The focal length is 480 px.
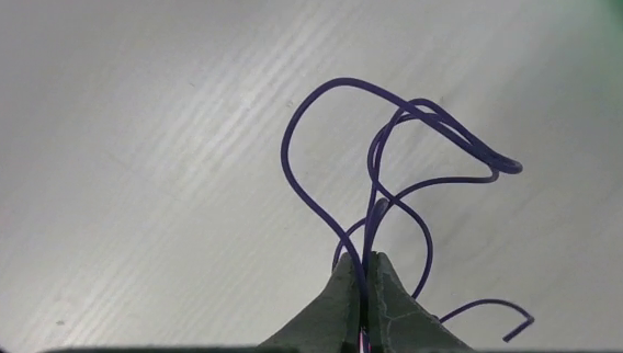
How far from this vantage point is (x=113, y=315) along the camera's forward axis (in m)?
0.23

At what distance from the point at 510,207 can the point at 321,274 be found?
3.40 inches

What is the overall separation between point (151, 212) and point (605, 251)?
197mm

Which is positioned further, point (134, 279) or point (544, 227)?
point (134, 279)

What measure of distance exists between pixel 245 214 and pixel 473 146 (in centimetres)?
10.0

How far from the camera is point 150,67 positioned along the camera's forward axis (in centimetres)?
20.2

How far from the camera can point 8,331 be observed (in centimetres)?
24.3

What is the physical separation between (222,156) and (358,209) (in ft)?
0.20

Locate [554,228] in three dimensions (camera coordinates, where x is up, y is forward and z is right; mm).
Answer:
(-22, 188, 102)

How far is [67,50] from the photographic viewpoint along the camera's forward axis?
206mm

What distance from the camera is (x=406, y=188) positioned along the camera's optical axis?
0.638ft

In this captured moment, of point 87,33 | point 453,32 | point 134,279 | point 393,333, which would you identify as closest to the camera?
point 393,333

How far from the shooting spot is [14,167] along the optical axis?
0.22 m

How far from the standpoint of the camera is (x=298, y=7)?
0.612 ft

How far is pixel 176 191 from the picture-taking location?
212 millimetres

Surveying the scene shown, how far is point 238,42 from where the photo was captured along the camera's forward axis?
0.19 m

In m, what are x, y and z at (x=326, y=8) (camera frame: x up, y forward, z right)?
(0.064, 0.185, 0.006)

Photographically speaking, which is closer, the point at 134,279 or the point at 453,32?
the point at 453,32

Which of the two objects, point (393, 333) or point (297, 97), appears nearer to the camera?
point (393, 333)

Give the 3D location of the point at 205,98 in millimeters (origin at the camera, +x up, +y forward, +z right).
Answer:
(31, 201, -42)

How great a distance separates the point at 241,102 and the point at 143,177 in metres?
0.06

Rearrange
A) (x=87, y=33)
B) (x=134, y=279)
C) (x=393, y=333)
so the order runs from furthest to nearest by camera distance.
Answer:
(x=134, y=279) > (x=87, y=33) > (x=393, y=333)

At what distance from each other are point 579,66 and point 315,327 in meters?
0.15
